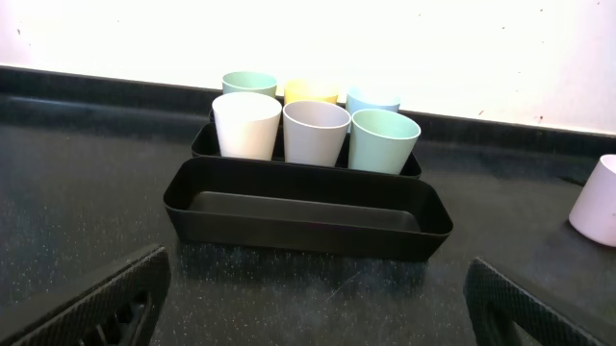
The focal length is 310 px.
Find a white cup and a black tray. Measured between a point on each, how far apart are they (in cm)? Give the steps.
White cup: at (246, 111), depth ≈ 36.7 cm
Black tray: at (243, 202), depth ≈ 33.7 cm
Offset across the image ≈ 10.5 cm
Depth offset = 36.7 - 33.7 = 3.0 cm
Total distance = sqrt(offset across the image^2 + depth offset^2) = sqrt(10.5^2 + 3.0^2) = 10.9 cm
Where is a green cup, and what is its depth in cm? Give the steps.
Position in the image: (379, 139)
Edges: (351, 137), (413, 145)
Apparent span = sqrt((413 - 351)^2 + (145 - 137)^2) = 63 px
Physical span ≈ 6.6 cm
Depth = focal length * physical span / apparent span = 310 * 6.6 / 63 = 32.5 cm
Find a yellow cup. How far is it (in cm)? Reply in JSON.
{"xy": [318, 86], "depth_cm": 43.4}
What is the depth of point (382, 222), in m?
0.336
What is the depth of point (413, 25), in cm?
43.2
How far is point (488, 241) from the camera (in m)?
0.333
